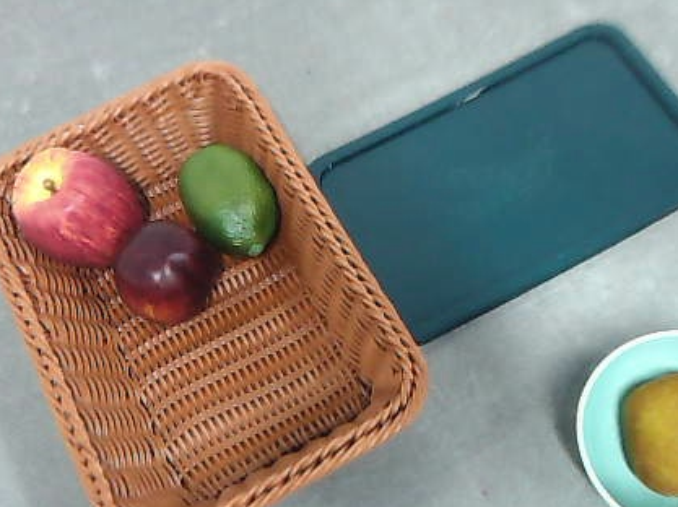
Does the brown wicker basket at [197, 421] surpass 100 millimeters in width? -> yes
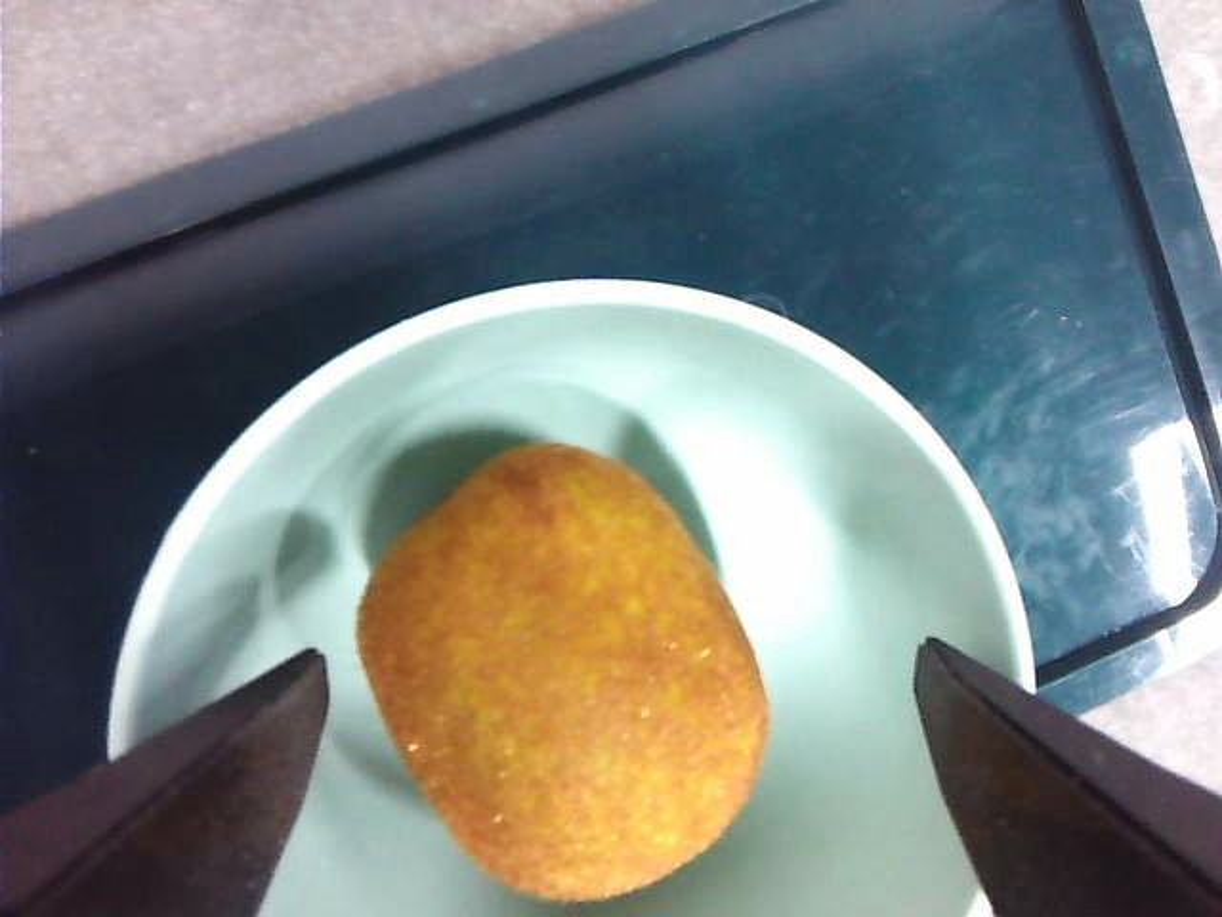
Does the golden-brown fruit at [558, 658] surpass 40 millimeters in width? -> yes
